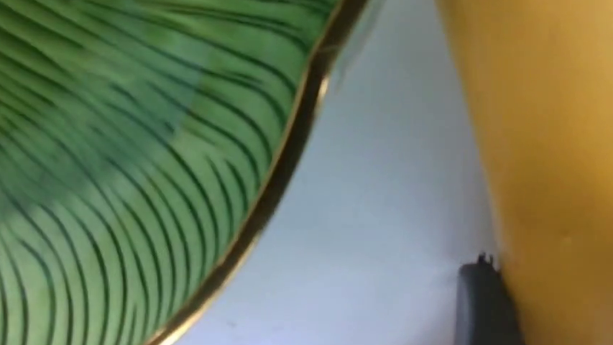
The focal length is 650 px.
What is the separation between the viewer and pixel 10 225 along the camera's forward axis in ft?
0.442

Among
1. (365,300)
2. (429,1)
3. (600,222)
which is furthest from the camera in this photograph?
(365,300)

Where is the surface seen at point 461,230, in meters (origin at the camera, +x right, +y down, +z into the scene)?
(0.032, 0.012, 0.135)

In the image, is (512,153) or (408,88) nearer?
(512,153)

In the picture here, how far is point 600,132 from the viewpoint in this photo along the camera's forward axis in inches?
3.55

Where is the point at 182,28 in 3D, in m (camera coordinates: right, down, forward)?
(-0.023, -0.027, 0.122)

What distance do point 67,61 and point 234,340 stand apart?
7.3 cm

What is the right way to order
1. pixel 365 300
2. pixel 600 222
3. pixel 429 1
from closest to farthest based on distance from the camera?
pixel 600 222
pixel 429 1
pixel 365 300

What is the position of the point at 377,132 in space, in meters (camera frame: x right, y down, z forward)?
(0.014, -0.008, 0.131)

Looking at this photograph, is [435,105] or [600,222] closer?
[600,222]

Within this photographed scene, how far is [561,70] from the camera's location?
91 mm

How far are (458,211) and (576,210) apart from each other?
4.1 cm

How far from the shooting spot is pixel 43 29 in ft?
0.430

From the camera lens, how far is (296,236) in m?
0.143

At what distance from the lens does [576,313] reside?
0.315ft

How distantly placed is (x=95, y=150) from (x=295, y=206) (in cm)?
4.2

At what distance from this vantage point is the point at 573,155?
92 millimetres

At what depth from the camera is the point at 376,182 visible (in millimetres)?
135

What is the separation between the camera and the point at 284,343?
154mm

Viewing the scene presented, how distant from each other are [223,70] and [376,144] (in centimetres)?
3.4

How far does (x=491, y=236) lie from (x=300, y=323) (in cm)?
4.8

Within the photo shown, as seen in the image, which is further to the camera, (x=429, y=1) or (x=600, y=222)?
(x=429, y=1)

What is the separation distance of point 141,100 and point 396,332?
75 millimetres
